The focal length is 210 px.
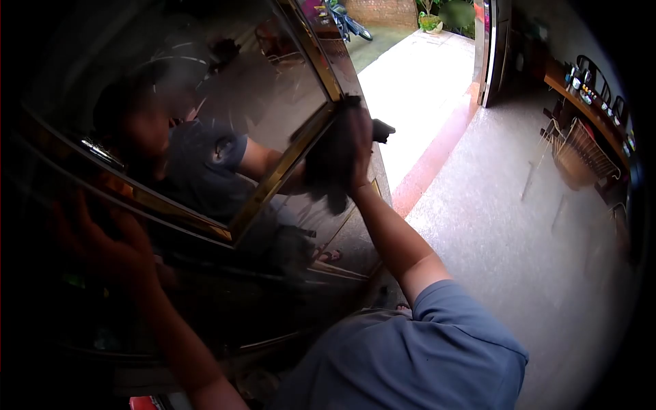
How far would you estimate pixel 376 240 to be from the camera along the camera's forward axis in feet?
1.38

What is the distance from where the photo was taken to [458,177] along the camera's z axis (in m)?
1.26

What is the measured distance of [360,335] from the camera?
29.6 cm

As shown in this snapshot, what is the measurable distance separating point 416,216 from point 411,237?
1121mm

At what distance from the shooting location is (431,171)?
4.516 feet

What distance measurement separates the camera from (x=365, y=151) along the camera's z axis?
1.285ft

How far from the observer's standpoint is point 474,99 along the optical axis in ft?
4.29

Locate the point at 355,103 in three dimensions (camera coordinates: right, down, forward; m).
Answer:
(0.065, -0.196, 0.346)

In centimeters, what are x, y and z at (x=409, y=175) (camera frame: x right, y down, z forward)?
(66.6, -25.9, 145.9)

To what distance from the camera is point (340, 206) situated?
1.347 ft

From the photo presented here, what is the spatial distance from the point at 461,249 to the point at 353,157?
3.953ft

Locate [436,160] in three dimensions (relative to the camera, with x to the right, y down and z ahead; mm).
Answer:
(870, -378, 1377)

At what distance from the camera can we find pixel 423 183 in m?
1.39

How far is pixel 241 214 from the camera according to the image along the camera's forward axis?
318 mm

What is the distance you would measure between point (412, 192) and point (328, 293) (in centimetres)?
91.1
